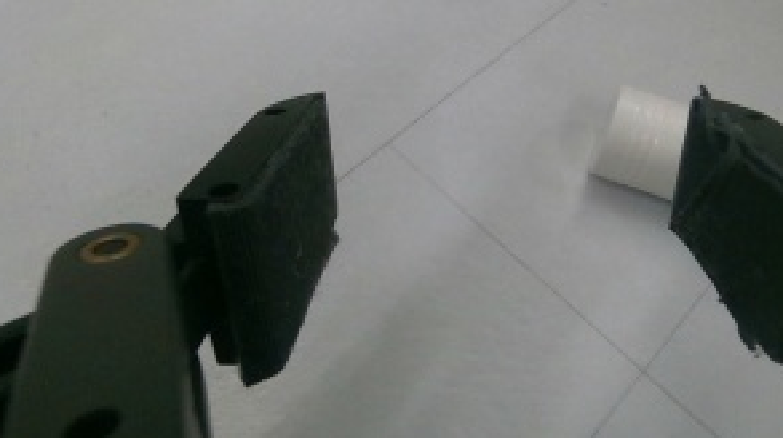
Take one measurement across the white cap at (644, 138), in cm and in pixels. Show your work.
Physical span: about 2.4 cm
Edge pixels: (629, 186), (658, 97)
Span in the image = sqrt((658 - 629)^2 + (186 - 97)^2) = 94 px
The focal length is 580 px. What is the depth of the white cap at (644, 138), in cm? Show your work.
Depth = focal length * physical span / span in the image = 580 * 2.4 / 94 = 14.8 cm
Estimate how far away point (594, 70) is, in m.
0.184
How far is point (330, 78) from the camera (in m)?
0.176
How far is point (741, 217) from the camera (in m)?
0.088
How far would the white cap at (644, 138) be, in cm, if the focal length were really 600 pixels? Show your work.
Depth = focal length * physical span / span in the image = 600 * 2.4 / 94 = 15.3 cm
